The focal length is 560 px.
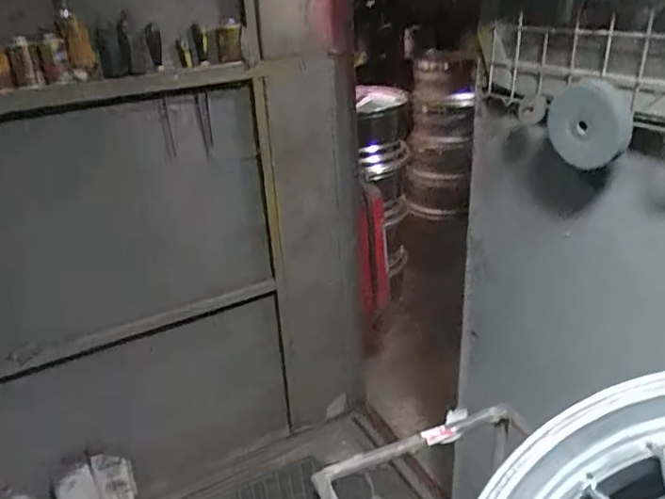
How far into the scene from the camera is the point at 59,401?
1.396 metres

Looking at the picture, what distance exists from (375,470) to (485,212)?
784mm

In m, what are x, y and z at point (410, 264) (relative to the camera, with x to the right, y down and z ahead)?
(0.291, 0.055, 2.098)

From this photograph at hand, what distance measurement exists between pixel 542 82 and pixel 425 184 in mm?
1705

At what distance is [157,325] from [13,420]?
434mm

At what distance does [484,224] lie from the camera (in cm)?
104.4

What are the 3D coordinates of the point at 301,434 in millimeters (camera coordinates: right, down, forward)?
(-88, 531, 1607)

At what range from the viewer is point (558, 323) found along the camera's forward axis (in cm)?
106.4

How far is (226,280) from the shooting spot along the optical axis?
146.4cm

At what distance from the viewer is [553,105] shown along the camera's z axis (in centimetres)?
77.6

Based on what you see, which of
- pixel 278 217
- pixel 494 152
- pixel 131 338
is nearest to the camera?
pixel 494 152

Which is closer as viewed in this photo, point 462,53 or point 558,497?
point 558,497

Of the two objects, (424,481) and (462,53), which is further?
(462,53)

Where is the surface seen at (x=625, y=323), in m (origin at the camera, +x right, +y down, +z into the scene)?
(0.525, 0.132, 1.002)

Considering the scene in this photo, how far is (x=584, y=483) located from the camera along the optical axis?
21.06 inches

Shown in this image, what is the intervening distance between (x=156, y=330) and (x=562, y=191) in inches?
38.26

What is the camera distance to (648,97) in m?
0.690

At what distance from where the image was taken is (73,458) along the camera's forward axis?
4.768 ft

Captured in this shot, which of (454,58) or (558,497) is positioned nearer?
(558,497)

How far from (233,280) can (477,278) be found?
66.9cm

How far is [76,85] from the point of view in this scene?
1.139 m

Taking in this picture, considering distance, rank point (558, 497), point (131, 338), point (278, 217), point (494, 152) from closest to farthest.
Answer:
1. point (558, 497)
2. point (494, 152)
3. point (131, 338)
4. point (278, 217)

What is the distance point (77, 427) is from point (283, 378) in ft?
1.783
